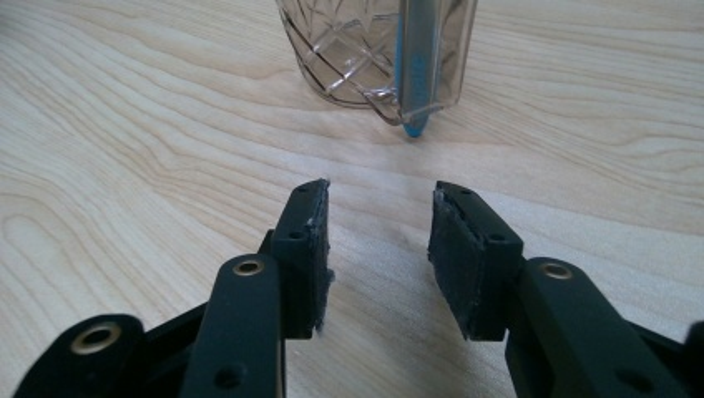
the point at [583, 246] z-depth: 0.110 metres
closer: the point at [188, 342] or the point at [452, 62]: the point at [188, 342]
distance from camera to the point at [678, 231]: 0.108 metres
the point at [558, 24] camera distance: 0.167 metres
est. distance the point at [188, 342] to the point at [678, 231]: 0.137 metres
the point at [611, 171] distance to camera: 0.122 metres
